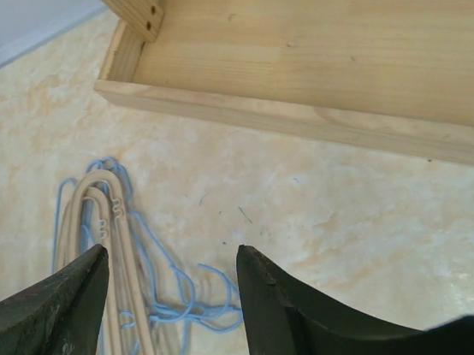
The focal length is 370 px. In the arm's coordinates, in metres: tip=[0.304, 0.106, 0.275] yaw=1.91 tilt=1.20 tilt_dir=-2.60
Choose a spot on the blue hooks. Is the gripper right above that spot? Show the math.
Blue hooks: at (206, 307)
Spot straight below the gripper: (296, 286)
Gap right in the image ≈ -0.099 m
Gap up in the image ≈ -0.021 m
Image right, in the arm's axes = (cos(yaw), sin(yaw)) = (cos(1.91), sin(1.91)) = (-0.333, 0.943)
Image up, in the arm's axes = (-sin(yaw), cos(yaw)) = (-0.943, -0.333)
Move = gap right × image right + gap up × image up = -0.099 × (-0.333, 0.943) + (-0.021) × (-0.943, -0.333) = (0.053, -0.086) m
New position = tip + move = (0.304, 0.106) + (0.053, -0.086) = (0.357, 0.020) m
Distance to move = √(0.053² + (-0.086)²) = 0.101 m
Lined up (within 0.02 m)? 0.101 ≥ 0.02, so no
